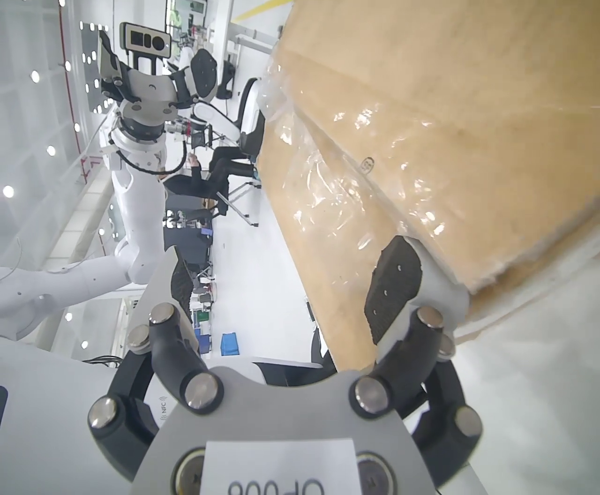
From the camera, how far is the surface at [408, 57]? Answer in a sentence.
Answer:
The depth is 0.099 m.
What depth would a depth sensor at the camera report for the surface at [447, 182]? Tell me briefly.
Answer:
Around 0.079 m.
Which is nearest the camera out of the surface at [168, 318] and the surface at [339, 38]? Tell me briefly.
Answer:
the surface at [168, 318]
